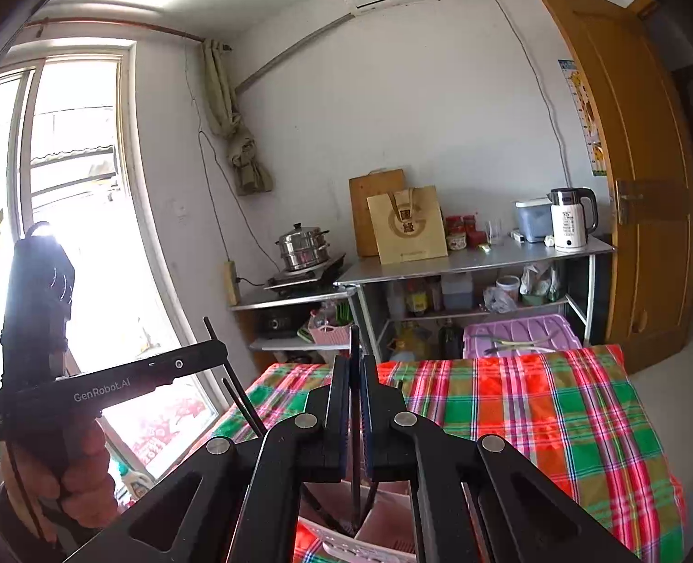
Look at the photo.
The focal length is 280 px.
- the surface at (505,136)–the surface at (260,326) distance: 5.6ft
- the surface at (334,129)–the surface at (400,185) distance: 1.7ft
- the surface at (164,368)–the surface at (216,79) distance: 5.9ft
